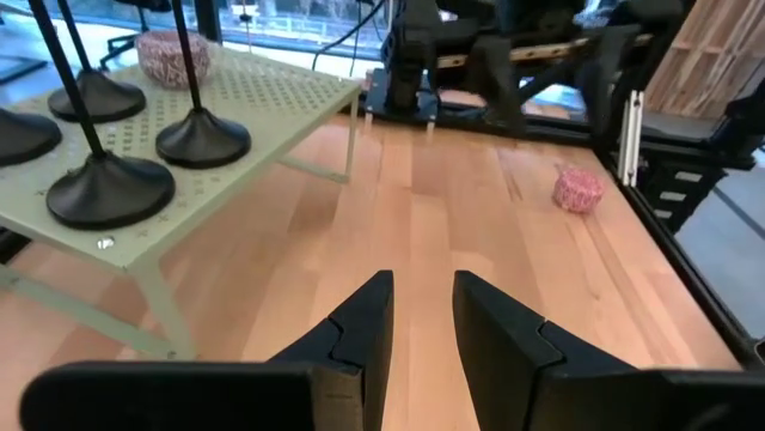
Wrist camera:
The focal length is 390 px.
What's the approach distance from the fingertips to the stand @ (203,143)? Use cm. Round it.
19
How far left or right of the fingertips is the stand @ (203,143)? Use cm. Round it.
15 left
